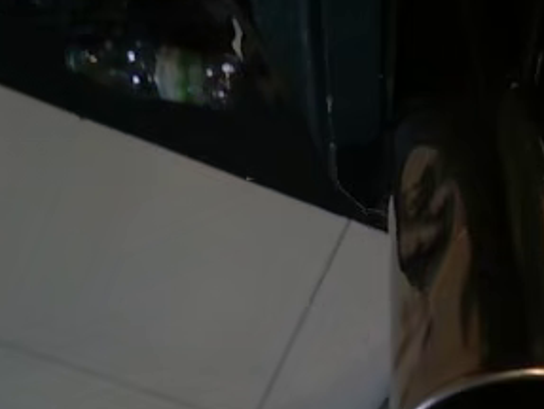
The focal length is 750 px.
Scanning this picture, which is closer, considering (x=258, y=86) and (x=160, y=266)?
(x=258, y=86)

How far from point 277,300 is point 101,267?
0.23m

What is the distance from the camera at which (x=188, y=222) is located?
0.90 meters

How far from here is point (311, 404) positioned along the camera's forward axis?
1.07m

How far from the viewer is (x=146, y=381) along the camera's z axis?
1107 millimetres

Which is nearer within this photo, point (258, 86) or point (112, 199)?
point (258, 86)

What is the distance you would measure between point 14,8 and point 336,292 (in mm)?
469

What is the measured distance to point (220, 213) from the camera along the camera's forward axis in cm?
88.4

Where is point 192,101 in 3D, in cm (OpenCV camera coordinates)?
(-7.4, -9.7, 74.5)

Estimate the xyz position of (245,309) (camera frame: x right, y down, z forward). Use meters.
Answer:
(-0.034, 0.137, 0.971)

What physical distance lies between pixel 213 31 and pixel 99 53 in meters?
0.11

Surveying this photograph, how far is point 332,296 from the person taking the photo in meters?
0.93

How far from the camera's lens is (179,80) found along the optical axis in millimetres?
726

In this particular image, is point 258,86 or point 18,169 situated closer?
point 258,86

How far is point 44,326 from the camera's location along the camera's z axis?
107.6 cm

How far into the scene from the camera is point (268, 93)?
2.442 feet

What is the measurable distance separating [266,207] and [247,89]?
161mm

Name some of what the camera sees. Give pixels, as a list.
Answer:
- shiny metal tube (491,309)
